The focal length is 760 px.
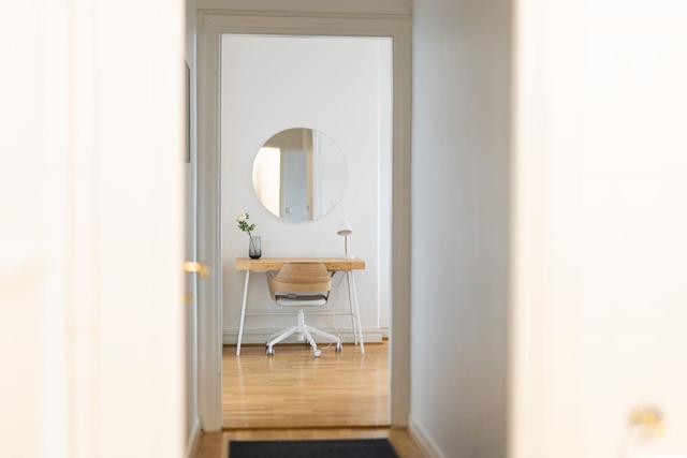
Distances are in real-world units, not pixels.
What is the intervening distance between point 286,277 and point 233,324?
964mm

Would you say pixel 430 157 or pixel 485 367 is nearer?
pixel 485 367

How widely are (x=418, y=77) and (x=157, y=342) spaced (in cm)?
281

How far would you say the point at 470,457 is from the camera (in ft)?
9.08

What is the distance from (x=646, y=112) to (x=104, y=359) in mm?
958

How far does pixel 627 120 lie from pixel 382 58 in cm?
571

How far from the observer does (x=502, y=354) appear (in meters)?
2.40

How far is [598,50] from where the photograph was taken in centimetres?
126

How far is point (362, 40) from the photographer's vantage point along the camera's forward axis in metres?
6.79

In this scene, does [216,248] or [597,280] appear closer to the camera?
[597,280]

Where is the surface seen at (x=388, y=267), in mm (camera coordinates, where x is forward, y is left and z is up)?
(6707, -392, -340)

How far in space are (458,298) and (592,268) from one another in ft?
5.51

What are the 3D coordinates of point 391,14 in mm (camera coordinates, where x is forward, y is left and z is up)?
(3887, -244, 1095)

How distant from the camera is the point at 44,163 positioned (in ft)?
3.57

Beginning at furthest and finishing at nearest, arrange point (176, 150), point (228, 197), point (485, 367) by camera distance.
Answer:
point (228, 197) → point (485, 367) → point (176, 150)

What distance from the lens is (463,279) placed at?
288 cm

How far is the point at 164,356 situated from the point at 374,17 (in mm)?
3036

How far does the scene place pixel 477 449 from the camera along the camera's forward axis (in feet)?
8.80

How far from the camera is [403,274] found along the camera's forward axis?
392 centimetres

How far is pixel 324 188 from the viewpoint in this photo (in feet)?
22.1

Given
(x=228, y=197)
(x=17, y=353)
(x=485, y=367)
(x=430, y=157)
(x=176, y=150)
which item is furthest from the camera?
(x=228, y=197)

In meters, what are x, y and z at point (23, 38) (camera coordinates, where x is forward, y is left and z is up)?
(1.01, 0.42, 0.25)

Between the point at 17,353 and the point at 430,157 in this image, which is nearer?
the point at 17,353
